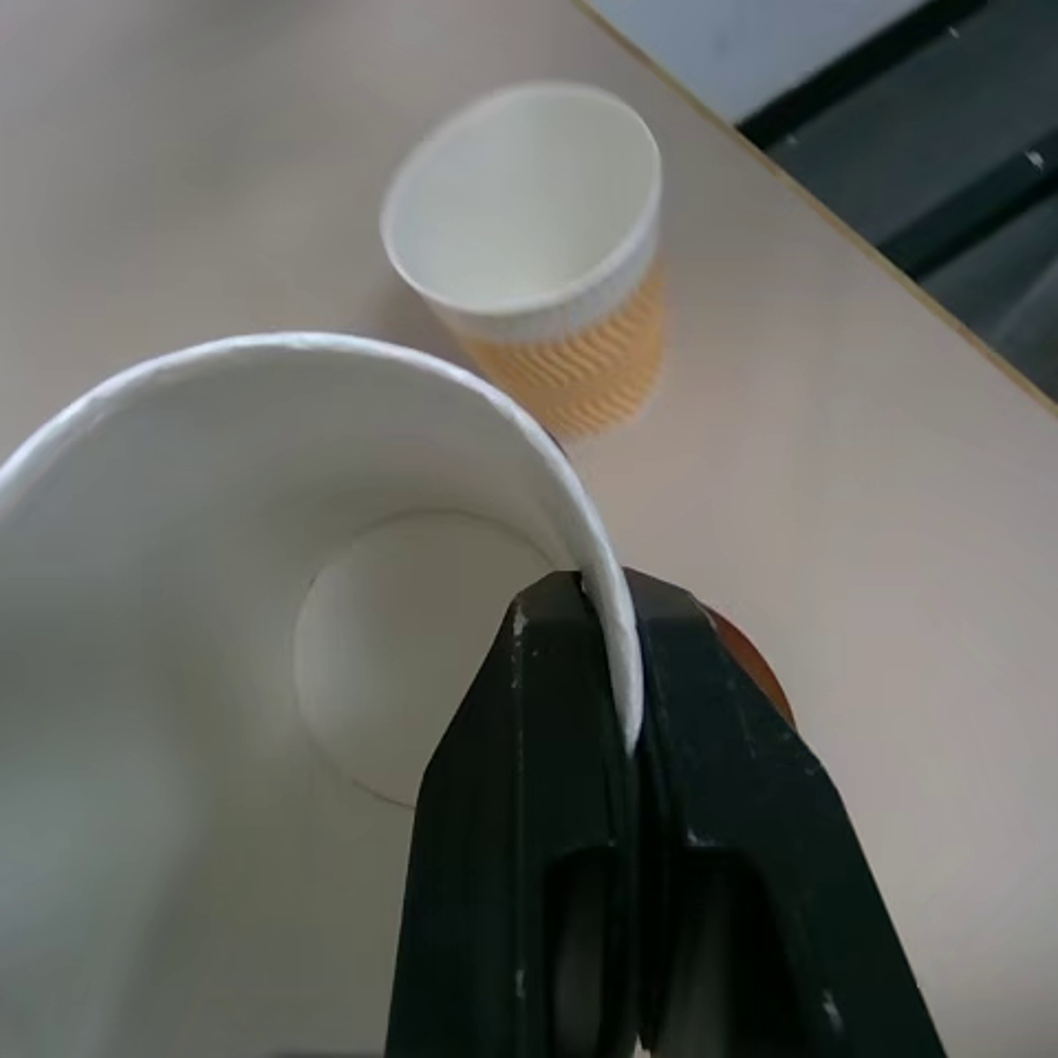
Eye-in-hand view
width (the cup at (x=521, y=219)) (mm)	91
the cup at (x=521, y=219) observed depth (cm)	24.7
